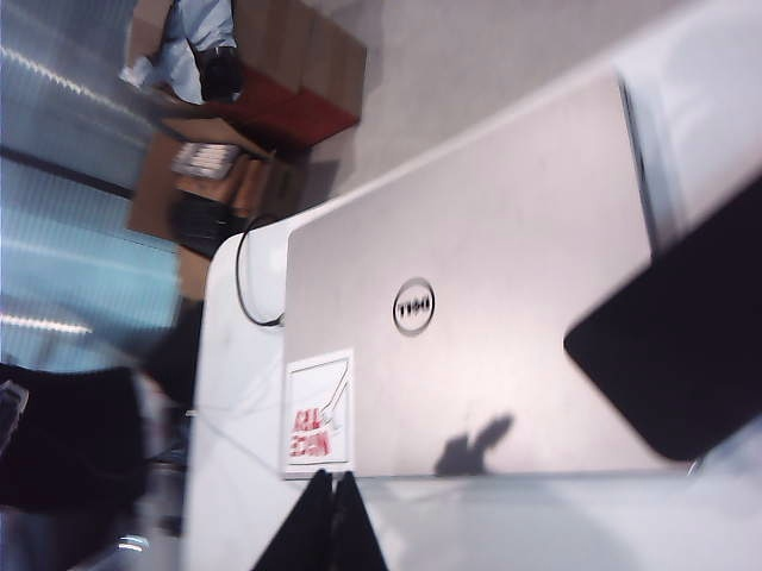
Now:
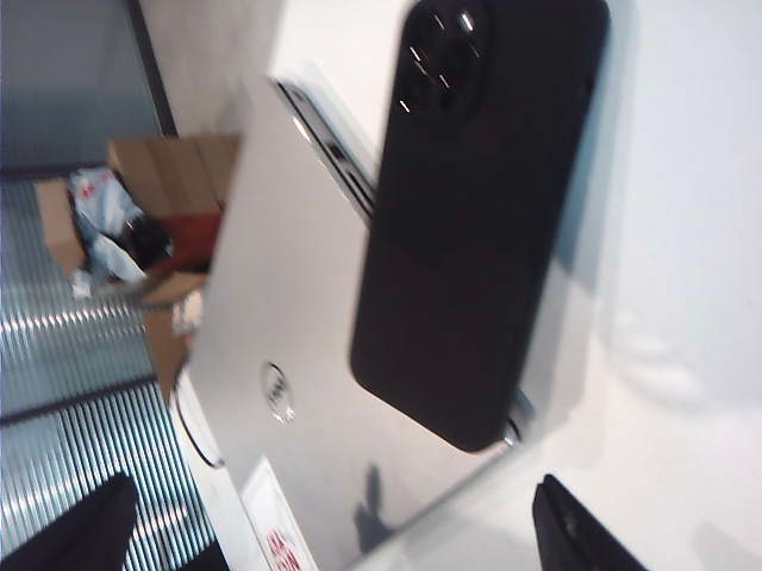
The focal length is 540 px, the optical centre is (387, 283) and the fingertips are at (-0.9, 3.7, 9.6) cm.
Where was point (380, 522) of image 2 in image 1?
[480, 461]
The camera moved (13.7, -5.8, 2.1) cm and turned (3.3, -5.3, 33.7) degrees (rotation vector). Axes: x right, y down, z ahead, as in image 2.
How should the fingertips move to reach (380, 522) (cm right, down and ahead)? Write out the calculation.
In image 1: (480, 461)
Lens distortion: small
Without the rotation = (480, 461) rotated by (-3.3, 5.3, -33.7) degrees = (629, 399)
Disparity in x = 629 - 380 = 249 px
Pixels from centre = 629 - 387 = 242 px
Depth = (focal length × move right - pixels from centre × move ahead) / disparity = (540 × 13.7 - 242 × 2.1) / 249 = (7398 - 508.2) / 249 = 6889.8 / 249 = 27.7 cm
Right of the camera = (x - centre x) × depth / focal length = (380 - 387) × 27.7 / 540 = -0.4 cm
Down from the camera = (y - centre y) × depth / focal length = (522 - 283) × 27.7 / 540 = 12.3 cm
From the fingertips = (right, down, depth) - fingertips = (-0.4, 12.3, 27.7) - (-0.9, 3.7, 9.6) = (0.5, 8.6, 18.1) cm
Between the fingers? no
